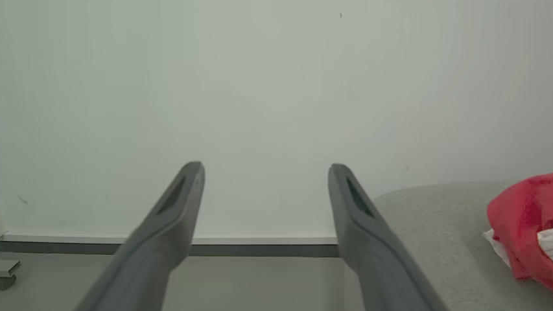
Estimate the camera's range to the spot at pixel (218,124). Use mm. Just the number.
726

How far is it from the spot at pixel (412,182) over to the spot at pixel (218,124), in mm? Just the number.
468

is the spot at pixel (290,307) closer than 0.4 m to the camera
No

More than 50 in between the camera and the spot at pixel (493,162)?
No

